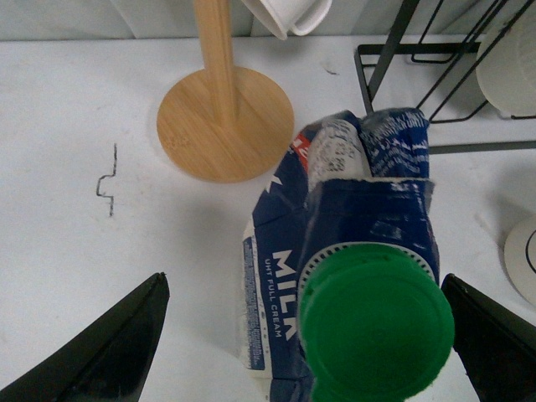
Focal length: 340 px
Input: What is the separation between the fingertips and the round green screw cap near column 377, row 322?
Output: Approximately 3.9 centimeters.
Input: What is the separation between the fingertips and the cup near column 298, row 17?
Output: Approximately 18.7 centimeters.
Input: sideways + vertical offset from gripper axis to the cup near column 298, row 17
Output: Right by 1.1 centimeters; up by 6.8 centimeters.
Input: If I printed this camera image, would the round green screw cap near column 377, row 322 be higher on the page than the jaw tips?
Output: No.
